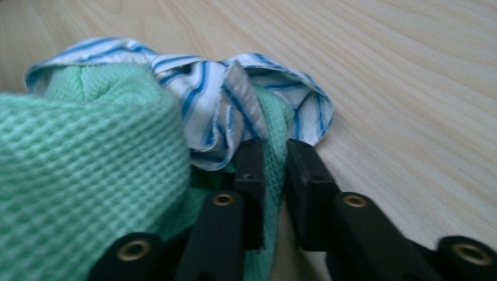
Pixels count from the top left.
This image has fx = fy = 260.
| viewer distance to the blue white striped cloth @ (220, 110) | 0.115 m |
